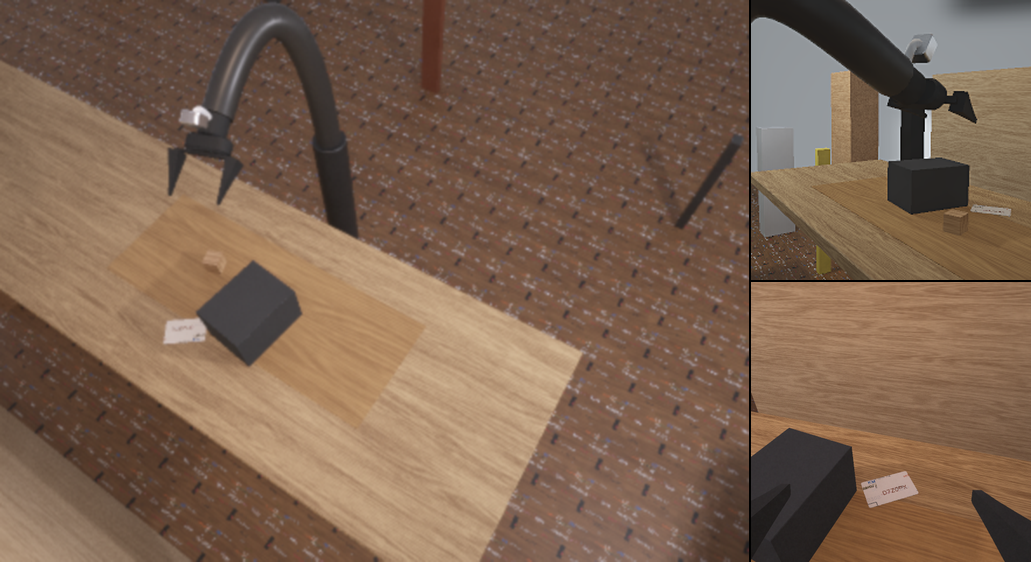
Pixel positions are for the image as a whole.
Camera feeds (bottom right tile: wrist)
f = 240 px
camera proximity the card at pixel <888, 489> vs the surface at <873, 306>: the card at pixel <888, 489>
camera proximity the surface at <972, 445> vs the box at pixel <809, 502>: the box at pixel <809, 502>
camera proximity the surface at <965, 461> vs the surface at <1005, 393>: the surface at <965, 461>
camera proximity the surface at <922, 331> vs the surface at <929, 454>: the surface at <929, 454>
depth reading for the surface at <853, 487>: 38.0 centimetres
distance the surface at <972, 445> to the box at pixel <809, 502>: 65.8 centimetres
